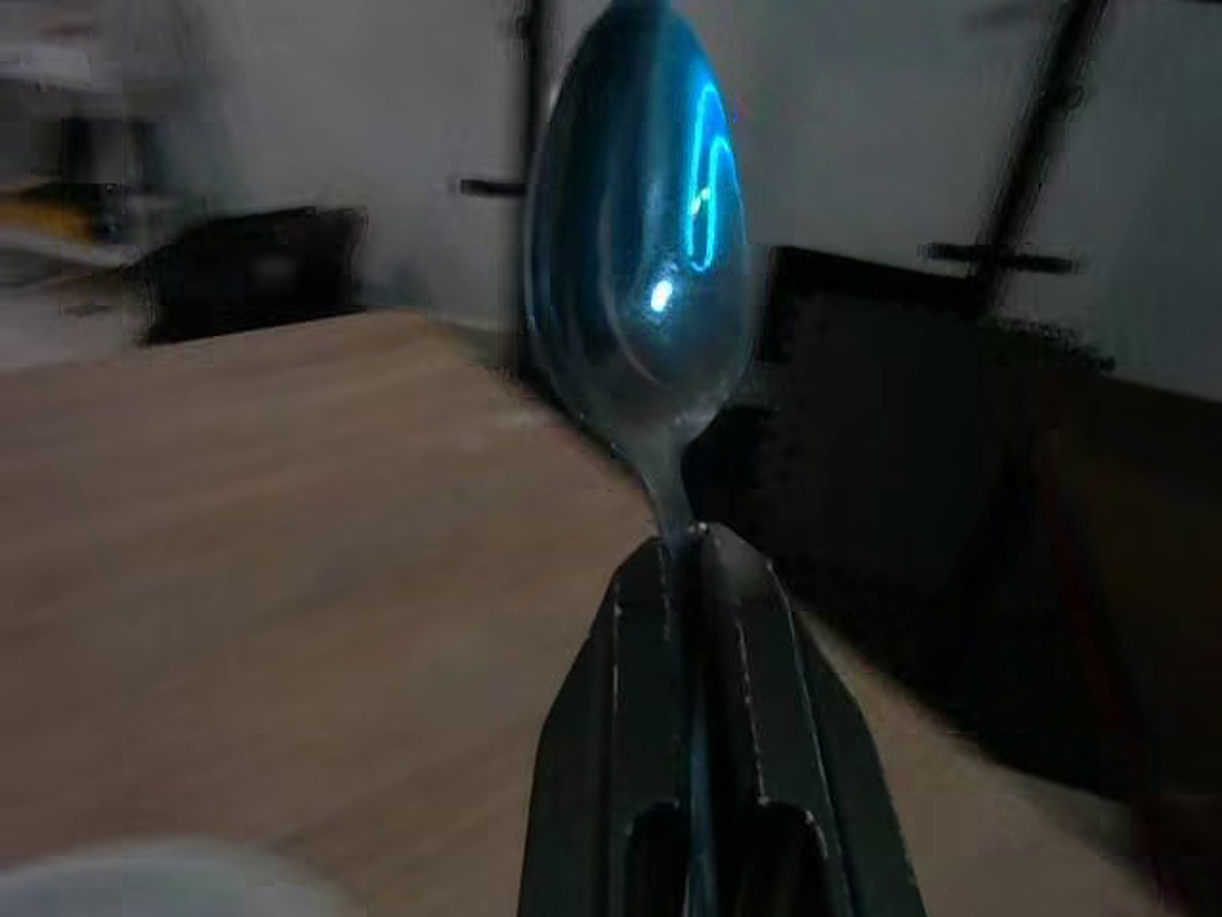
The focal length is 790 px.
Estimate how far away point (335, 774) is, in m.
0.28
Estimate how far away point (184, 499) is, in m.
0.41
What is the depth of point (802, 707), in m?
0.07
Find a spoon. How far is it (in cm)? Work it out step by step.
Position in the image: (638, 304)
Edges: (528, 294), (745, 265)
Span in pixels = √((745 - 528)² + (294 - 265)²) = 219 px
Physical span ≈ 3.5 cm
Depth = focal length · physical span / span in pixels = 790 · 3.5 / 219 = 12.6 cm
